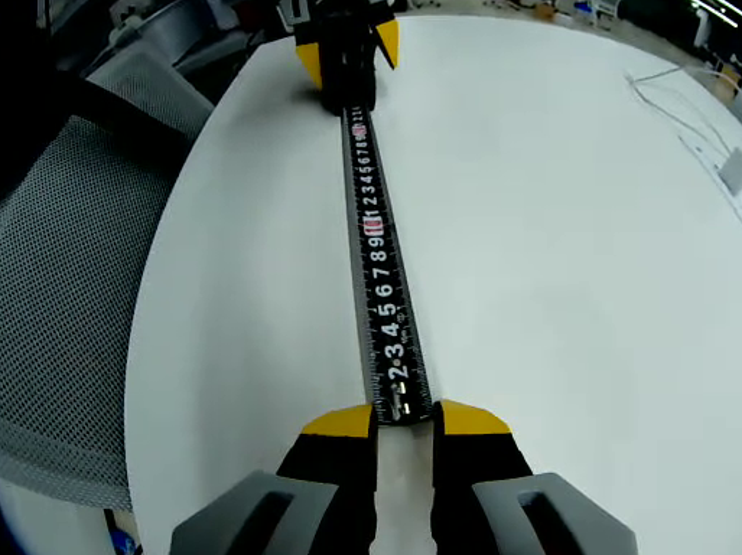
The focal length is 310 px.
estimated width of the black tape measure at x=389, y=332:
2.5 centimeters
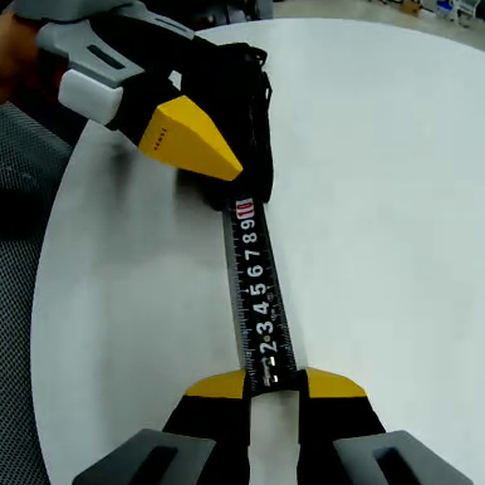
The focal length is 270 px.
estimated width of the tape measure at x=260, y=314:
2.3 centimeters
